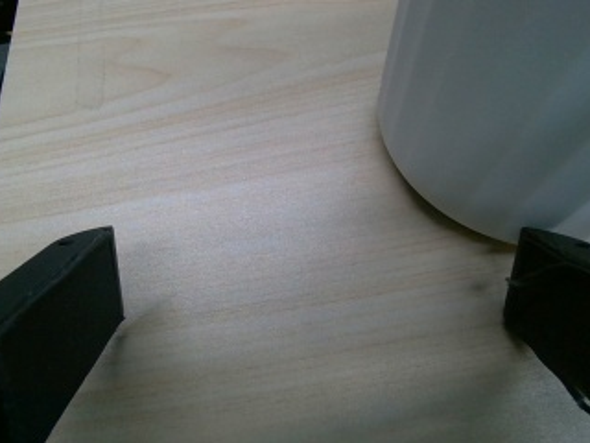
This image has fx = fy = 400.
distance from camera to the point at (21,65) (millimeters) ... 143
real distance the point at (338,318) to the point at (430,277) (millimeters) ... 27
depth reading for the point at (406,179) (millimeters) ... 119
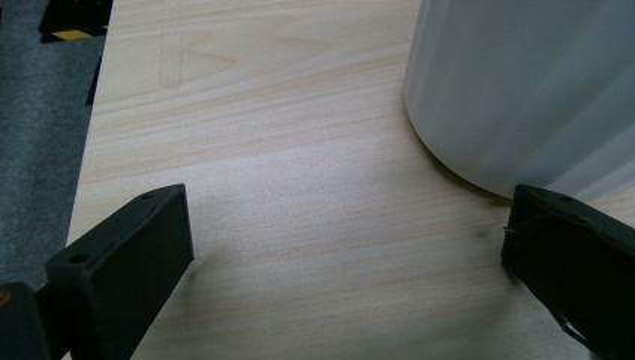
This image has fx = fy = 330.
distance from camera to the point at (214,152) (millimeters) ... 122
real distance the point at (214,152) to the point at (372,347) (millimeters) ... 84
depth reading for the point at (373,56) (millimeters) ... 139
